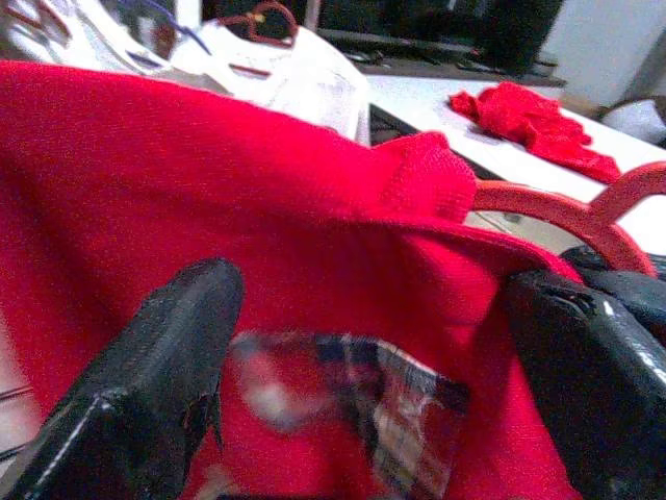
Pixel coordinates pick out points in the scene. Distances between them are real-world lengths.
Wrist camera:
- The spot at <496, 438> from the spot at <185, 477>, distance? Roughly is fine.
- About 76 millimetres.
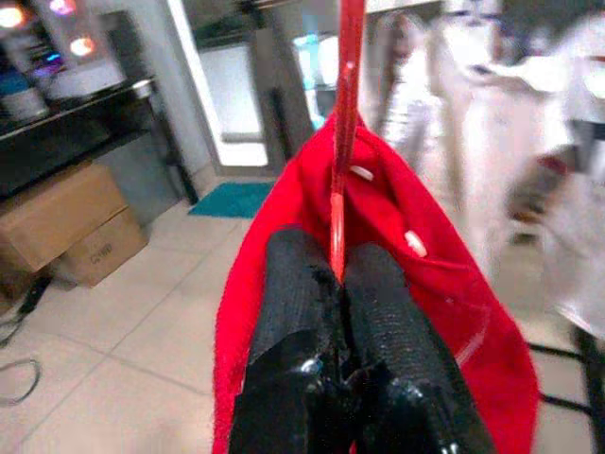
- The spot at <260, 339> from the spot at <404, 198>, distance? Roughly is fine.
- About 69 millimetres.
